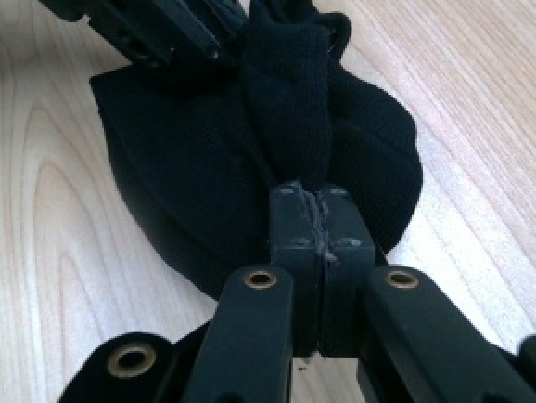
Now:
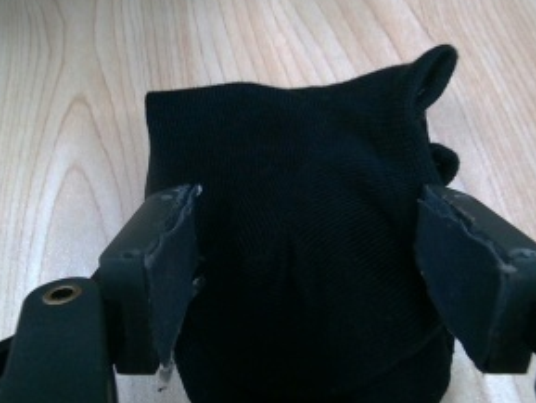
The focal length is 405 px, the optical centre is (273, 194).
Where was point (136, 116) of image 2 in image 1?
[90, 105]
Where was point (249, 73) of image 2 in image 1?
hidden
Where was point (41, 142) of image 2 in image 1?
[11, 151]
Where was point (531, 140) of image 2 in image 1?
[434, 25]
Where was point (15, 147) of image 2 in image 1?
out of view
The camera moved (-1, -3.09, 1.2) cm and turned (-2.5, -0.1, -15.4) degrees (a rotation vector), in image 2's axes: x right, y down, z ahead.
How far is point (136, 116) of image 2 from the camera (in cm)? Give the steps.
Match in image 1: (90, 105)
Lens distortion: small
Without the rotation = (90, 105) rotated by (2.5, 0.1, 15.4) degrees = (121, 40)
Shift in y = 40 - 116 = -76 px
Pixels from centre = 40 - 194 = -154 px
Depth = (focal length * move down - pixels from centre * move ahead) / shift = (405 * (-3.09) - (-154) * 1.2) / (-76) = (-1251.45 - (-184.8)) / (-76) = -1066.65 / (-76) = 14.0 cm
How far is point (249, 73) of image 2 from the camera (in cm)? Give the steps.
Match in image 1: hidden, so can't triangulate
Estimated depth: about 14.5 cm
